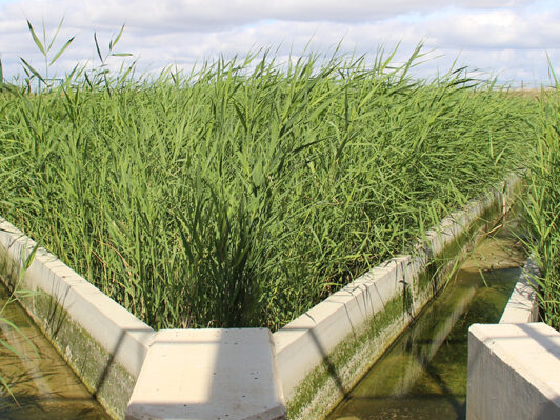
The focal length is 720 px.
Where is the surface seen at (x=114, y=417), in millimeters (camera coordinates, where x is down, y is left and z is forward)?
(871, 700, 3047)

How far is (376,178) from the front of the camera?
13.5 feet

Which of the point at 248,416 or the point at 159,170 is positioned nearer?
the point at 248,416

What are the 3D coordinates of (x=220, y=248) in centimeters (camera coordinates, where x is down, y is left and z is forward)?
(15, 24, 288)

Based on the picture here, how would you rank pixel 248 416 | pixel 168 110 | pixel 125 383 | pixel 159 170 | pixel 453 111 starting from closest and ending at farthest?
pixel 248 416, pixel 125 383, pixel 159 170, pixel 168 110, pixel 453 111

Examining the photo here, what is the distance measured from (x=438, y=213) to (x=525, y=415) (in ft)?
8.87

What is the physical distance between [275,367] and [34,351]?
195cm

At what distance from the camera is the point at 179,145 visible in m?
3.66

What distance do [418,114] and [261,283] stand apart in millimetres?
2127

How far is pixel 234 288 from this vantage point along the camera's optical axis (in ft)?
9.85

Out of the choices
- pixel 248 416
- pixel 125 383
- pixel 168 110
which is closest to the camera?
pixel 248 416

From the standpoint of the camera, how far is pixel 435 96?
5064 millimetres

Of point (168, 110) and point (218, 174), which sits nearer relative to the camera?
point (218, 174)

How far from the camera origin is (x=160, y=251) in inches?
131

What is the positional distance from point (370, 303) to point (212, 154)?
1.10m

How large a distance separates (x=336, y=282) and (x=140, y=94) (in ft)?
6.71

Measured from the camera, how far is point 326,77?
4.40 metres

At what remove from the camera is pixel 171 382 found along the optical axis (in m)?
2.19

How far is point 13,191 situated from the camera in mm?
4670

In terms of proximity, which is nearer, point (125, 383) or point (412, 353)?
point (125, 383)

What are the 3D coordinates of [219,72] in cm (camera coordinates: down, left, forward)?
(-89, 39, 461)

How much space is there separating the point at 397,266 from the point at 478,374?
1.49 metres

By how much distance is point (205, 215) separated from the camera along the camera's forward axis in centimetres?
312
